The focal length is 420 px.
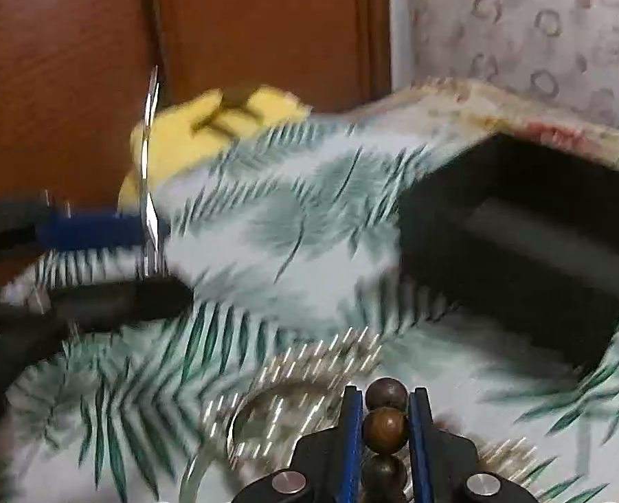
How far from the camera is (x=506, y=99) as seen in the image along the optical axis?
127.0 cm

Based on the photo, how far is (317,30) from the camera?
3.746 feet

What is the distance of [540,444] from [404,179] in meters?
0.24

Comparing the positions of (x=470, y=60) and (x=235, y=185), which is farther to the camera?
(x=470, y=60)

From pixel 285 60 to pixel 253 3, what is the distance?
20.3 cm

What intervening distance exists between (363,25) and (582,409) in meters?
1.39

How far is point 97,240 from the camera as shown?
0.17 metres

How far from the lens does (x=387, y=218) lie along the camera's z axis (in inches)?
11.87

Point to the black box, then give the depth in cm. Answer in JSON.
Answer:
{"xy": [512, 301], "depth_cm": 18.8}

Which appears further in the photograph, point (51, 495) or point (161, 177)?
point (161, 177)

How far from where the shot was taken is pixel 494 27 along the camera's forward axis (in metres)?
1.78

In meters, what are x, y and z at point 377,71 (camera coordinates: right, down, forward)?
(0.225, -0.662, 1.443)

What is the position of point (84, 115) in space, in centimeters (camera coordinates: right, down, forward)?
(-49.5, -29.8, 79.1)

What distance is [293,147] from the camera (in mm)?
435

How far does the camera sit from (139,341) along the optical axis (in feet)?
0.81

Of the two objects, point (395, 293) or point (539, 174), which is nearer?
point (395, 293)

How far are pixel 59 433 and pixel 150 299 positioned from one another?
0.15 meters

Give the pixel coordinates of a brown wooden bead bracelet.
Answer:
(386, 428)

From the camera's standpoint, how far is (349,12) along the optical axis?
3.948ft
